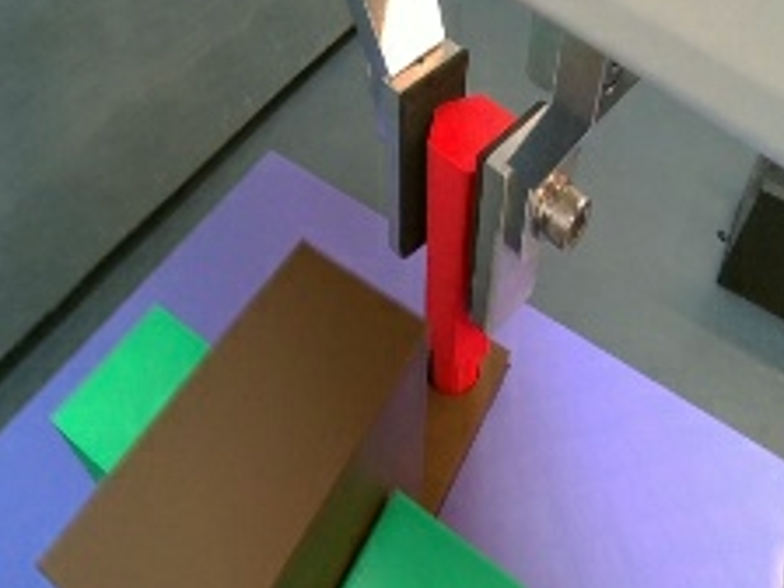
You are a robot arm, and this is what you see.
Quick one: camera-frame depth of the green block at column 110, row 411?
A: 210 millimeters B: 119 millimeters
B
